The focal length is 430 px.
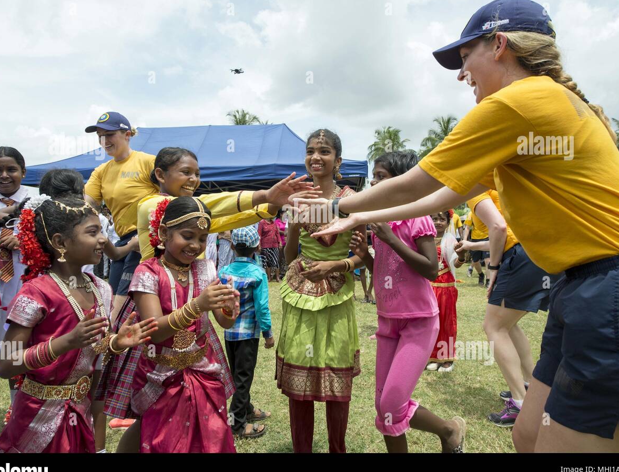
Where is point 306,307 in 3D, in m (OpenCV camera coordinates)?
(-0.02, 0.46, 2.73)

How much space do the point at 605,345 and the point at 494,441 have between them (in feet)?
7.91

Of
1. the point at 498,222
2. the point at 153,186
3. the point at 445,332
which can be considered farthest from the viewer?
the point at 445,332

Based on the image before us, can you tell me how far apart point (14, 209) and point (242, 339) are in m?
1.90

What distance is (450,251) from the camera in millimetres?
5390

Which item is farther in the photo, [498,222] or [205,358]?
[498,222]

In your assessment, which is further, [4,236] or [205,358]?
[4,236]

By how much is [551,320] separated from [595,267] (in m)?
0.34

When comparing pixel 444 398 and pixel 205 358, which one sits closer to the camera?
pixel 205 358

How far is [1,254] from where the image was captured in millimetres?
2673

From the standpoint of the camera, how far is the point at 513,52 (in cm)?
176

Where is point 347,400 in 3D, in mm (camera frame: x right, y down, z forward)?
(240, 1026, 2683)

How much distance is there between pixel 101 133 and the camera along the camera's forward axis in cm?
416

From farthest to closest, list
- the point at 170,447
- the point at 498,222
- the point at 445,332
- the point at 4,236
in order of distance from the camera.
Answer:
the point at 445,332
the point at 498,222
the point at 4,236
the point at 170,447

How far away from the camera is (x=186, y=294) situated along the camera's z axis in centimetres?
238

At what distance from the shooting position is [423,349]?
2628 millimetres

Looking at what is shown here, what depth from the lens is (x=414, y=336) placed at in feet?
8.69

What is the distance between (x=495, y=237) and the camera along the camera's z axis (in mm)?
3575

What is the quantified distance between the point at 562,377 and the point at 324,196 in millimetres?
1806

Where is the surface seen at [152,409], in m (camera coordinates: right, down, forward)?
(-0.81, 0.90, 2.23)

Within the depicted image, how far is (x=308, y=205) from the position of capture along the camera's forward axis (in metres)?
2.34

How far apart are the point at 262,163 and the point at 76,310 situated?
9243mm

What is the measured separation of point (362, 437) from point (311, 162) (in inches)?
87.7
